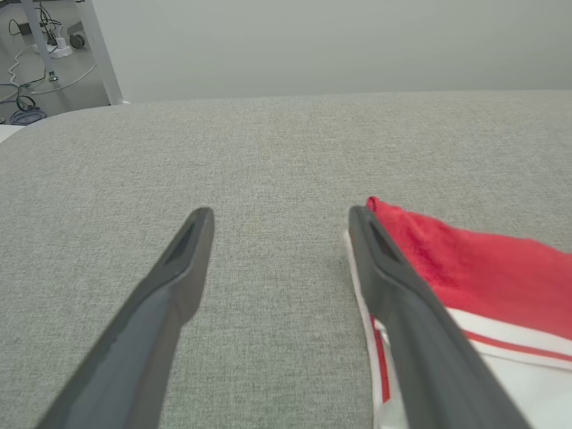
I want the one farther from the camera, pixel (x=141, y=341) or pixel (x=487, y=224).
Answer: Pixel (x=487, y=224)
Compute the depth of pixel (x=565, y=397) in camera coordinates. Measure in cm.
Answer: 17.1 centimetres
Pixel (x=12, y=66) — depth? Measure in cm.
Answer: 148.4 centimetres
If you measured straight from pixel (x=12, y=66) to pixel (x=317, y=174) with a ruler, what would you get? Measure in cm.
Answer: 191.6 centimetres
